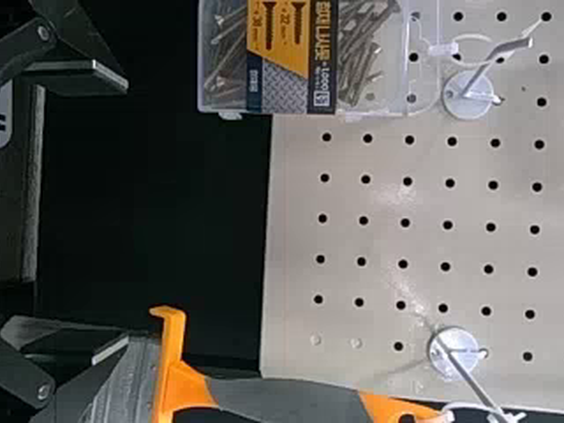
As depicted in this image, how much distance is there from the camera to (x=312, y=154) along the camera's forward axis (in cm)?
27.3

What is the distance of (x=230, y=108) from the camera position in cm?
18.7

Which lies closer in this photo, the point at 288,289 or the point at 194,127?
the point at 288,289

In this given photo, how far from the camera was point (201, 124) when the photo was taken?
346 millimetres

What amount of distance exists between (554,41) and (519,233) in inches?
5.24

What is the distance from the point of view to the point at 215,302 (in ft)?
1.13

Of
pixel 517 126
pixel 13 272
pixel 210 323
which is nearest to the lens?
pixel 517 126

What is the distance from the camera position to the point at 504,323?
9.99 inches

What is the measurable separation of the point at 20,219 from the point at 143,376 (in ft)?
0.96

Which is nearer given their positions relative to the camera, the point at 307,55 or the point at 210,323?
the point at 307,55

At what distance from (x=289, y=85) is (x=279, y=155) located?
0.322 ft

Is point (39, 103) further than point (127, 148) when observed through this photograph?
Yes

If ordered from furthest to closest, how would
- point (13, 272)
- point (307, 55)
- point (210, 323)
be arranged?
1. point (13, 272)
2. point (210, 323)
3. point (307, 55)

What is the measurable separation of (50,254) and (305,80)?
0.34 meters

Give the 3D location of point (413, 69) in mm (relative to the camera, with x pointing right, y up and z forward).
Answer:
(92, 99, 262)

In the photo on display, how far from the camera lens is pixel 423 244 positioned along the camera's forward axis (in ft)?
0.86

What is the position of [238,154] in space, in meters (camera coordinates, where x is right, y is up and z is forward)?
(-0.038, 0.050, 0.339)

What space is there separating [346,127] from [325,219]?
2.64 inches

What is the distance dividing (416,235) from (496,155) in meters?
0.08

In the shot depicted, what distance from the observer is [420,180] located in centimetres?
26.2

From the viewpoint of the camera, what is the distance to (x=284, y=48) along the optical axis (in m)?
0.18

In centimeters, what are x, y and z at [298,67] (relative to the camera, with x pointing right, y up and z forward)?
(0.8, 6.8, 18.0)

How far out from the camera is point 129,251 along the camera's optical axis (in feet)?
1.21
